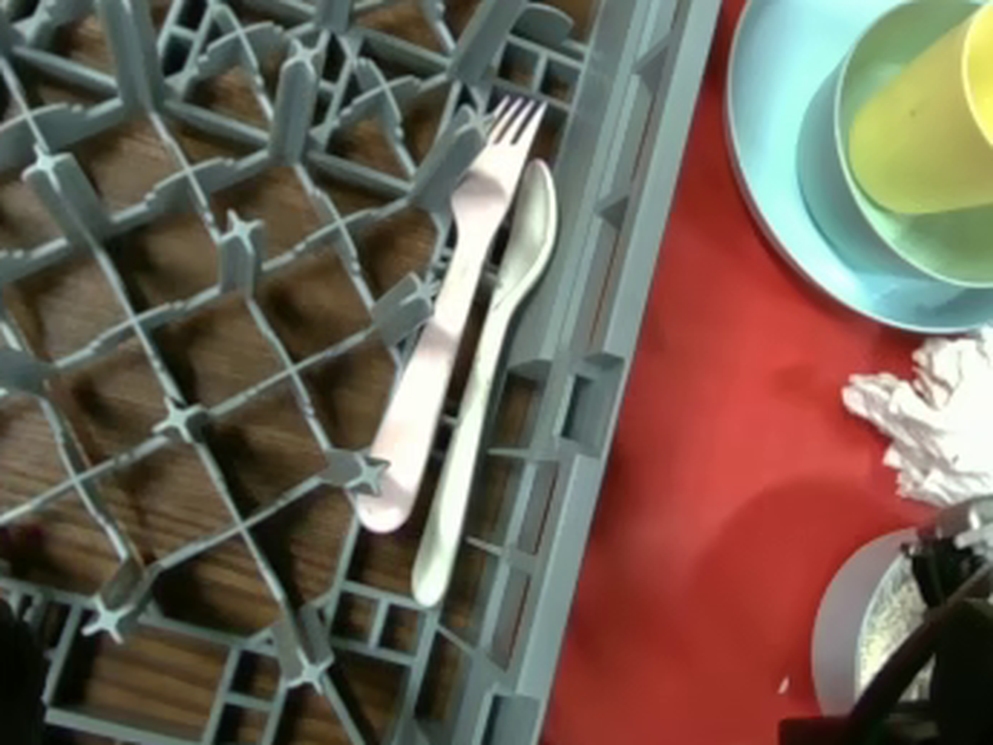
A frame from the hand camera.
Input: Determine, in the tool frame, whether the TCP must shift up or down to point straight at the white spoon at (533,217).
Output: down
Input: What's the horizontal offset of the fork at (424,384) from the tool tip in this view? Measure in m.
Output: left 0.021 m
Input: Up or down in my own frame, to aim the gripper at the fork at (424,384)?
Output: down
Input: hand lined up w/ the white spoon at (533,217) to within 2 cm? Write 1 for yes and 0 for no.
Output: 0
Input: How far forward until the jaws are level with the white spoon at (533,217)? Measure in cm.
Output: approx. 25.2 cm
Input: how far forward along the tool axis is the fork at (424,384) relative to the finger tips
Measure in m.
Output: approx. 0.202 m
